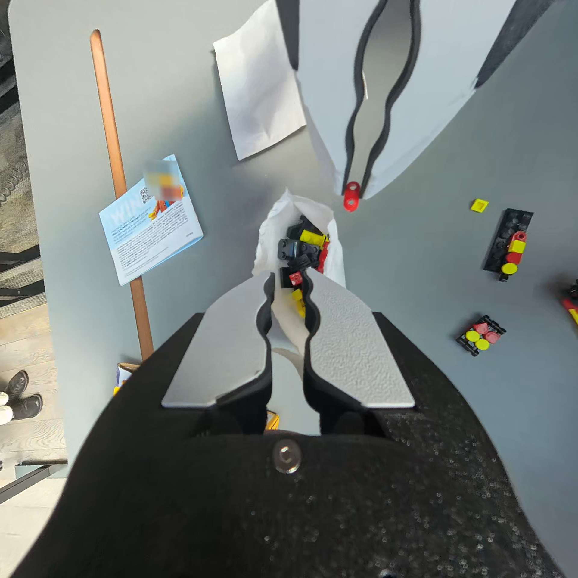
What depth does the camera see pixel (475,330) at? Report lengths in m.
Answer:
0.181 metres or so.
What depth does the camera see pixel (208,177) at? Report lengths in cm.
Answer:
About 26.6 centimetres.
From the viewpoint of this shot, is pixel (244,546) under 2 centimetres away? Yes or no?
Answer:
no
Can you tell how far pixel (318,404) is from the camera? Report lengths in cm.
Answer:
I'd say 7.3 centimetres.
